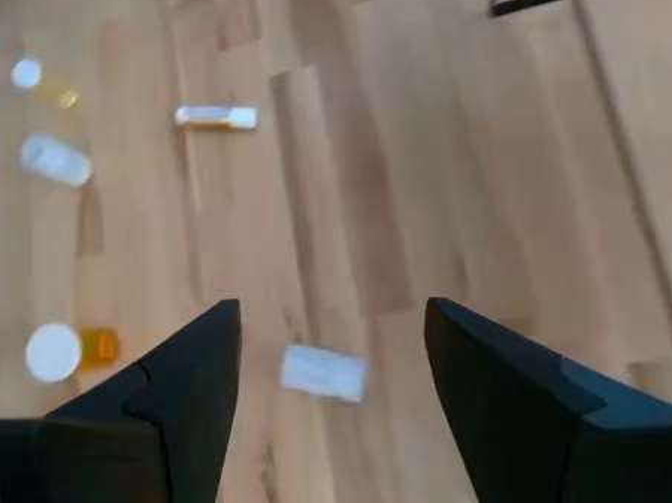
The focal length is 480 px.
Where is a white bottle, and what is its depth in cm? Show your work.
Pixel: (321, 369)
Opposite edges: (282, 364), (364, 381)
Apparent size = √((364 - 282)² + (381 - 364)²) = 84 px
Actual size ≈ 6.3 cm
Distance from the camera = focal length · actual size / apparent size = 480 · 6.3 / 84 = 36.0 cm
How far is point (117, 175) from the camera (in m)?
0.464
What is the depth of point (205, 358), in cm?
7.6
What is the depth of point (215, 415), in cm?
8.2
